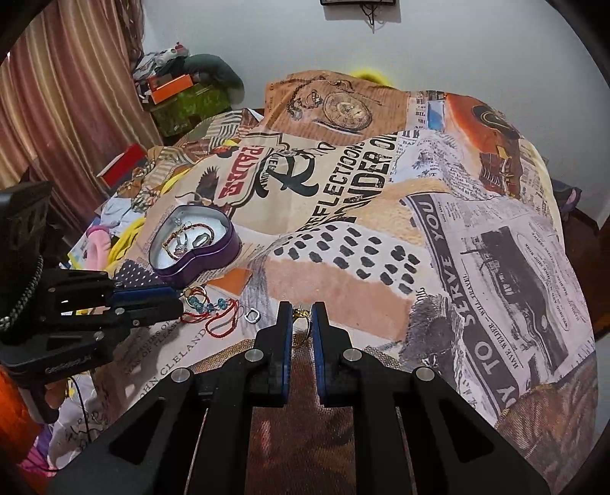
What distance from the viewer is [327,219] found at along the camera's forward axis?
232 millimetres

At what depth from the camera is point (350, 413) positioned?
4.23 inches

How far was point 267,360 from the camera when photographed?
7.6cm

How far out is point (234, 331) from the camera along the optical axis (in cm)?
15.7

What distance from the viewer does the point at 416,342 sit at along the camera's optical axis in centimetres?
13.1

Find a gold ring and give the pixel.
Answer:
(301, 318)

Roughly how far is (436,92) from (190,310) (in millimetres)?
868

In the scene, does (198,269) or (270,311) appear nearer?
(270,311)

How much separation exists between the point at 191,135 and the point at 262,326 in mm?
1185

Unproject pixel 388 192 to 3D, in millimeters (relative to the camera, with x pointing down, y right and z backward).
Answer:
(-65, 99, -236)

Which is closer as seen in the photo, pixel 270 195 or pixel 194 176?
pixel 270 195

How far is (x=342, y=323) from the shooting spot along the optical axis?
5.89 inches

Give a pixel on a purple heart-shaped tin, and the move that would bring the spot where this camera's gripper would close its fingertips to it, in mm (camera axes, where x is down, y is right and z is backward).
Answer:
(198, 248), offset (-40, -99, -92)

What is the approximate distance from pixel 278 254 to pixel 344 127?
0.450m

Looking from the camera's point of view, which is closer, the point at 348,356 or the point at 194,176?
the point at 348,356

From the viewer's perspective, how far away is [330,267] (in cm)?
17.8

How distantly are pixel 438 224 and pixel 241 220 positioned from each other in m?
0.228

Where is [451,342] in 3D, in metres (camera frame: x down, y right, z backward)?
(0.064, 0.109, -0.132)

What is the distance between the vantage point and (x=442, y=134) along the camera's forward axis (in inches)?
13.92
